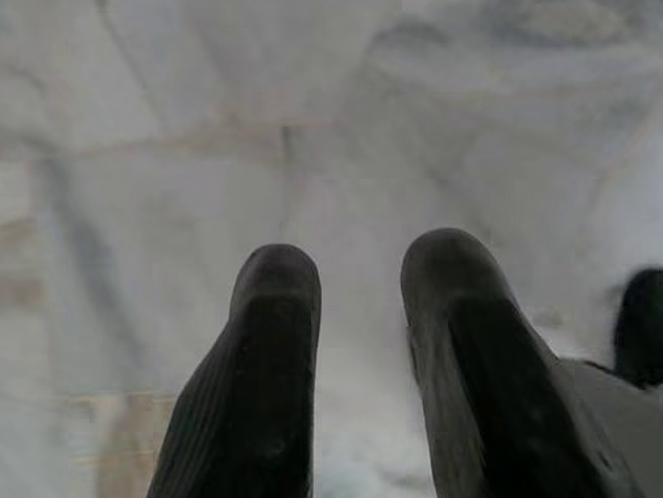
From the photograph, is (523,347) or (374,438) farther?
(374,438)

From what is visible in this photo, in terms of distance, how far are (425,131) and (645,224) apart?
269mm

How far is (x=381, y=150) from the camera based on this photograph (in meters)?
0.628

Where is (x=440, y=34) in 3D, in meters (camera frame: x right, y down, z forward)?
(0.126, -0.247, 0.614)

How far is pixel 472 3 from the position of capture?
610 millimetres

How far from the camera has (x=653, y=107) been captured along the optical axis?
23.57 inches

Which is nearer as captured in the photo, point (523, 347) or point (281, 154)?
point (523, 347)

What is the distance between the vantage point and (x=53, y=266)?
68.7cm

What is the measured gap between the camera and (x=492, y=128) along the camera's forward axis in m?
0.615

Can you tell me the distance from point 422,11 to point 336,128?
0.166 m

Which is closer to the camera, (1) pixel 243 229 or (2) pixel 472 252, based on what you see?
(2) pixel 472 252

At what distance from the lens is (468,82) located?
0.615 meters

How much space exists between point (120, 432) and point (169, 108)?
1.359ft

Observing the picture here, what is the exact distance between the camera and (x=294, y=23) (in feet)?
2.065

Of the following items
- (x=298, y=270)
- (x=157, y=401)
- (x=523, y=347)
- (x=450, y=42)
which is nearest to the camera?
(x=523, y=347)

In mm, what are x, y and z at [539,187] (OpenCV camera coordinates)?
(238, -70, 613)

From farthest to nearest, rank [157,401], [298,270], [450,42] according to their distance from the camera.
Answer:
1. [157,401]
2. [450,42]
3. [298,270]

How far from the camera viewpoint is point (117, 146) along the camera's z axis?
2.172ft

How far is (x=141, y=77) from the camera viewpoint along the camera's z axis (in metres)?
0.655

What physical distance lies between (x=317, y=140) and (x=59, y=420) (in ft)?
1.635

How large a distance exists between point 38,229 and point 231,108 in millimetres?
299

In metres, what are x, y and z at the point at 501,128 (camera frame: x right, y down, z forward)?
(0.195, -0.138, 0.614)

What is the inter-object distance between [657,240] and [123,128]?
2.113 feet
